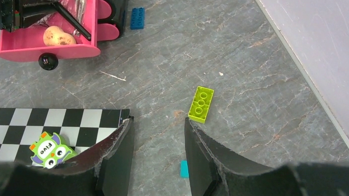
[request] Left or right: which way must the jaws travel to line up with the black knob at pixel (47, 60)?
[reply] left
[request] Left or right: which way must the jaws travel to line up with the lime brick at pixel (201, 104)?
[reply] right
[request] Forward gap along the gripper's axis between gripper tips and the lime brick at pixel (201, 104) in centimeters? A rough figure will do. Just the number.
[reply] 17
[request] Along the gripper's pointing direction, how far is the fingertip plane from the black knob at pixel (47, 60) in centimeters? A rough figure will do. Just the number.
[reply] 20
